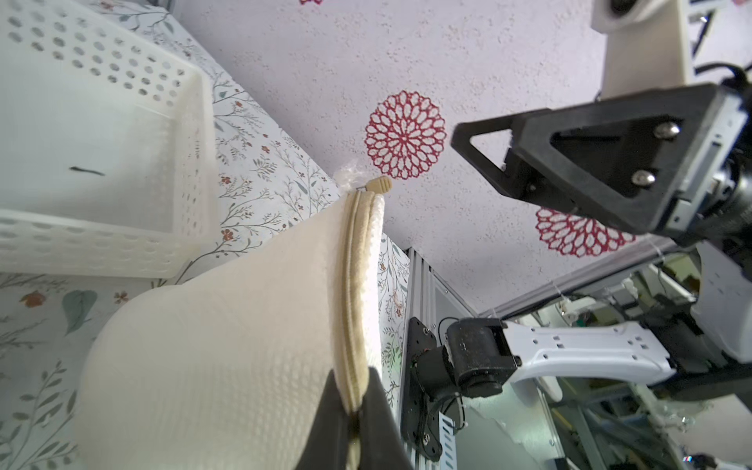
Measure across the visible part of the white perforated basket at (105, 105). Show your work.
Actual size ≈ 26.1 cm
Edge pixels: (109, 21), (109, 275)
Size in pixels = 275 - 21 = 254 px
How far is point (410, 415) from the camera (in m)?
0.362
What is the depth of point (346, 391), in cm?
7.5
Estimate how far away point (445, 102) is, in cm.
50.8
